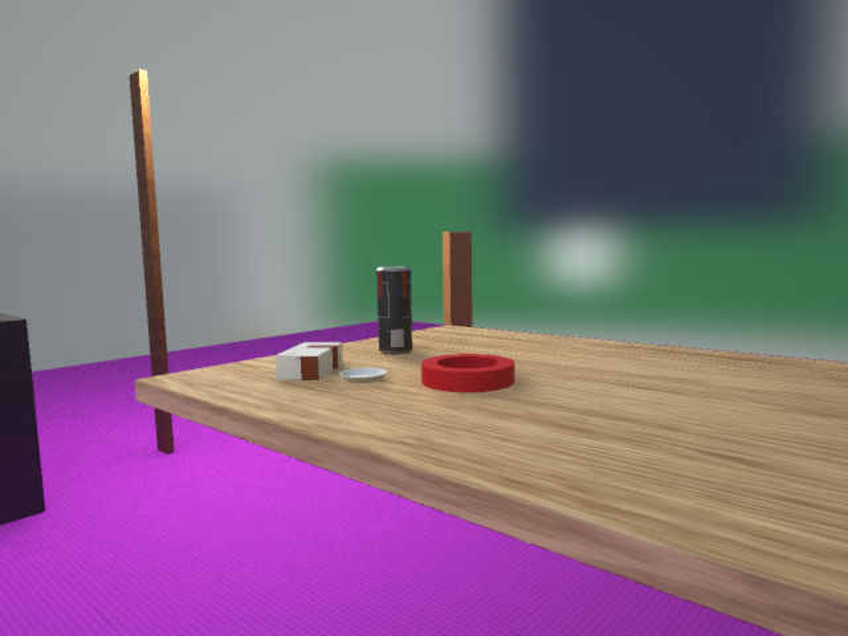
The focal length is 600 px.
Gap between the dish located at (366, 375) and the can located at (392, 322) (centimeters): 14.0
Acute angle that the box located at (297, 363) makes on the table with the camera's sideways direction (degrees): 81
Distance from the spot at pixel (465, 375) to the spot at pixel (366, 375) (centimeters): 15.3
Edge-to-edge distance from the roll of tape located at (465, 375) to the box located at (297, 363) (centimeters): 13.0
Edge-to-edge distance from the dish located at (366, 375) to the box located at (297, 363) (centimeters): 2.5
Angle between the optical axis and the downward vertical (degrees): 83
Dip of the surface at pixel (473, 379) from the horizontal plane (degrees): 89
